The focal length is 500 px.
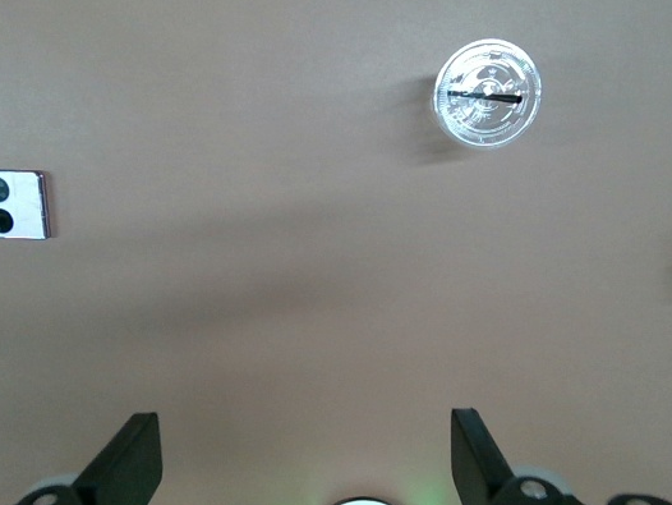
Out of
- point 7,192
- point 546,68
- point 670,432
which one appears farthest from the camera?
point 670,432

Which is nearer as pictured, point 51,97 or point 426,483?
point 51,97

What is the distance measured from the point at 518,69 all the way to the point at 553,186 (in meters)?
0.213

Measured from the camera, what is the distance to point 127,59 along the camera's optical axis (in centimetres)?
58.1

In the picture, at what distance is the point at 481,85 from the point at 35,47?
51.9 cm

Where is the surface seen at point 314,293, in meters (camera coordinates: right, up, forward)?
(-0.027, -0.053, 0.647)

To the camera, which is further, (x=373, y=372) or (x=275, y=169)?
(x=373, y=372)

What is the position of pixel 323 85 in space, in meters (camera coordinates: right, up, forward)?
(-0.014, 0.199, 0.582)

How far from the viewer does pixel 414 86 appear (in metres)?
0.580

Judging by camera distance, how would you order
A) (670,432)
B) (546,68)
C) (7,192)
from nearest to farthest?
(546,68)
(7,192)
(670,432)

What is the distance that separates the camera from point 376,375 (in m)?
0.674

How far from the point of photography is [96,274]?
0.650 m

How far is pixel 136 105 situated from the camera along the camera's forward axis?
0.594 meters

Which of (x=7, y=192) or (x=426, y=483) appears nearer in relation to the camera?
(x=7, y=192)

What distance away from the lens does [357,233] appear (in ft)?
2.053

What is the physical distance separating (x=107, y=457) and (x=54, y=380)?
0.672 metres

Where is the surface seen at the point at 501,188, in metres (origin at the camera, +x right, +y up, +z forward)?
(0.204, 0.079, 0.606)

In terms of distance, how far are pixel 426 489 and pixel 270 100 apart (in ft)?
1.892

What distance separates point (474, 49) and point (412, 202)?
215 mm

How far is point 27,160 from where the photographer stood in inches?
24.19

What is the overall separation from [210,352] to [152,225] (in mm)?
185

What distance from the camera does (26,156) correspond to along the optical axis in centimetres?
61.4

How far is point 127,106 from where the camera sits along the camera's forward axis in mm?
595
